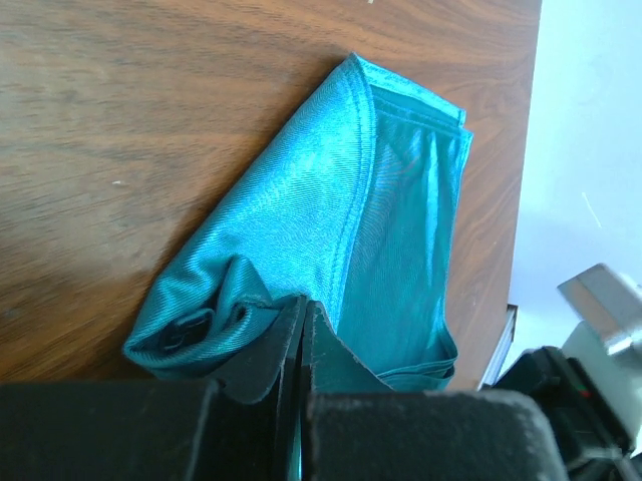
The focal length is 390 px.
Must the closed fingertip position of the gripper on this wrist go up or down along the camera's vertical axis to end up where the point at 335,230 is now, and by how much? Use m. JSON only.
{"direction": "up", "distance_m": 0.030}

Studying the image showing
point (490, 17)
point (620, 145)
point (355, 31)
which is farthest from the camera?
point (620, 145)

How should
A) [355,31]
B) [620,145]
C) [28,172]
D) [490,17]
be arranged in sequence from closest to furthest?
[28,172], [355,31], [490,17], [620,145]

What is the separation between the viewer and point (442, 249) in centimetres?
27.9

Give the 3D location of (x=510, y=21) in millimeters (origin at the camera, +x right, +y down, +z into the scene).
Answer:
(174, -213, 369)

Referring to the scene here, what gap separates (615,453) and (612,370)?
3.6cm

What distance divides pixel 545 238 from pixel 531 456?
68.5 cm

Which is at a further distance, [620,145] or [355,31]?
[620,145]

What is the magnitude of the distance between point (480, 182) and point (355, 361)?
326 mm

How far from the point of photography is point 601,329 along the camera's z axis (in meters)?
0.16

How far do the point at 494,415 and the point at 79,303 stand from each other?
0.09m

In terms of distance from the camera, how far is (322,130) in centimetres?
14.1

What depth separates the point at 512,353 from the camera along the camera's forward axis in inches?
29.34

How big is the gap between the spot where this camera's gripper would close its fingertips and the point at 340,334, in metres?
0.04

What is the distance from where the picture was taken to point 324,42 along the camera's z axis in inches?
5.70

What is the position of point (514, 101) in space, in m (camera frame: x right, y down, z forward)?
(0.212, -0.161, 0.440)

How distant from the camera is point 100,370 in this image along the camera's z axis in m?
0.09

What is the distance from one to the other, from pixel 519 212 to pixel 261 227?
606mm

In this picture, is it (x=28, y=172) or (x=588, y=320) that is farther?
(x=588, y=320)

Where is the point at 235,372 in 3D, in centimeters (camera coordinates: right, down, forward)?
(-1.9, 2.6, 8.0)

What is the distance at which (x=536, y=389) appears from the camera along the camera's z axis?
0.658 feet

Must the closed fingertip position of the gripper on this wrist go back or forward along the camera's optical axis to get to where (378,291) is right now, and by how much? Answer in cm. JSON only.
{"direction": "forward", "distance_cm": 6.3}

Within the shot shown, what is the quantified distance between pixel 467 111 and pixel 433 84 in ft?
0.26

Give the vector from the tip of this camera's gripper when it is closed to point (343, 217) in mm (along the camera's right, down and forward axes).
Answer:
(15, -35, 18)

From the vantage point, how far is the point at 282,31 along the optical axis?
0.13 meters

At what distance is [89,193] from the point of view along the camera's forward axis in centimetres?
8.6

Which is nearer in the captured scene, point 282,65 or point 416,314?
point 282,65
